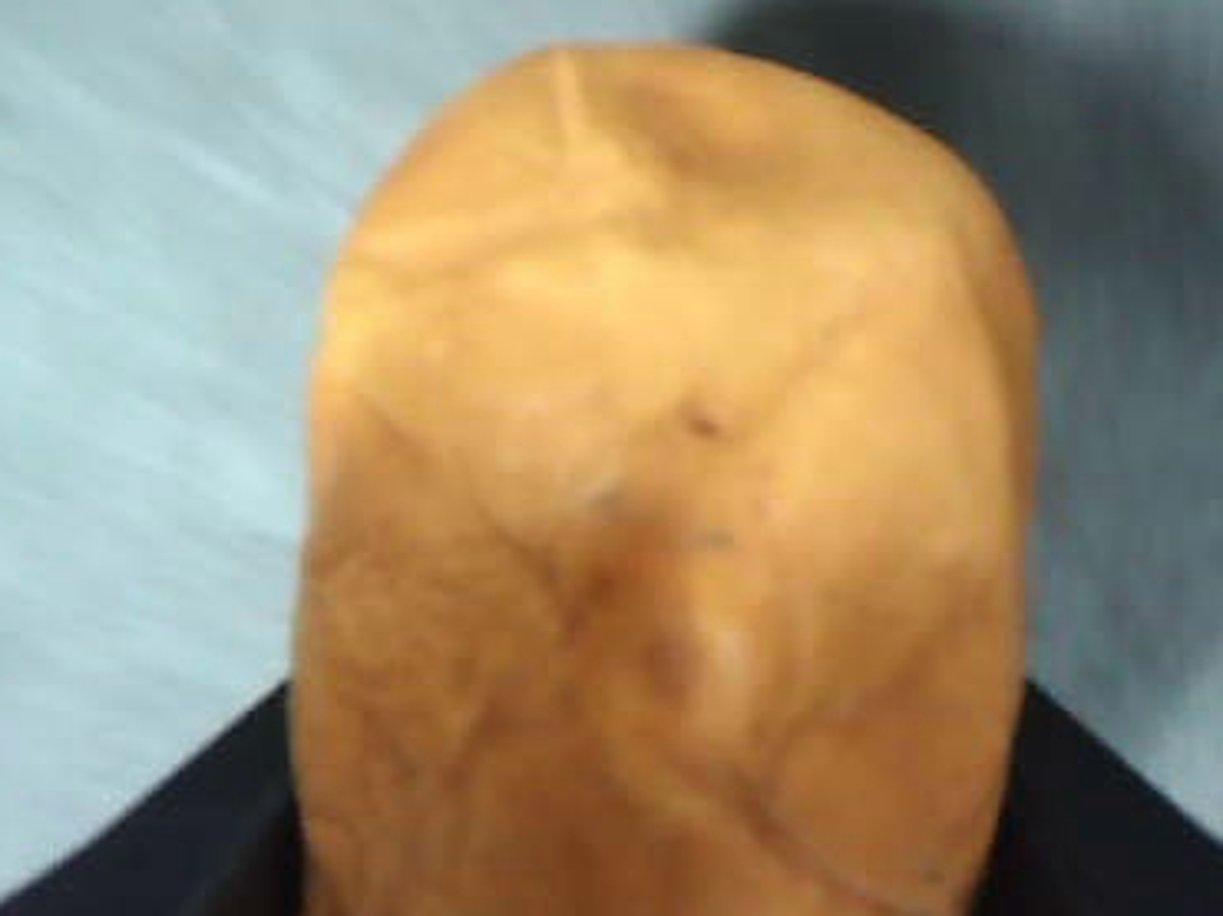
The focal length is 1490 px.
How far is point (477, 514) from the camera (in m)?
0.082
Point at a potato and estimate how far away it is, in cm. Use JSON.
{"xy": [669, 577], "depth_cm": 7.7}
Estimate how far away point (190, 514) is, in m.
0.177
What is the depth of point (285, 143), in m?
0.171
